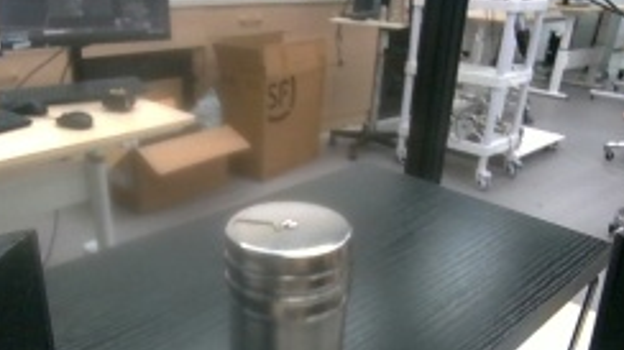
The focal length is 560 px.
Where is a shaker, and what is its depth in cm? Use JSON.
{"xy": [287, 318], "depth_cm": 16.8}
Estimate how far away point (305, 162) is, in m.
3.022
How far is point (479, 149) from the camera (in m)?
2.708
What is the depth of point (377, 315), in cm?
26.8
